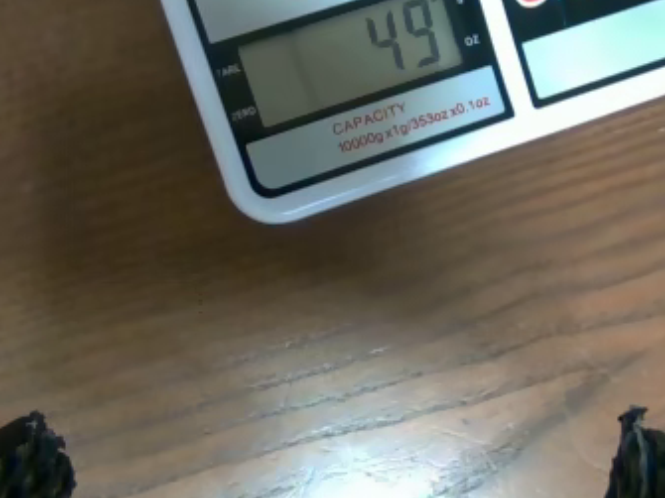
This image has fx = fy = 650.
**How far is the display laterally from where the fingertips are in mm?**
7 mm right

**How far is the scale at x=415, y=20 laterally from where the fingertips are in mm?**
18 mm right

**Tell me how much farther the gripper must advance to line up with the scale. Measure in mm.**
About 91 mm

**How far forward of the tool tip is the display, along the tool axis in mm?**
About 87 mm

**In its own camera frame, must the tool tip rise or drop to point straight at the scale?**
Up

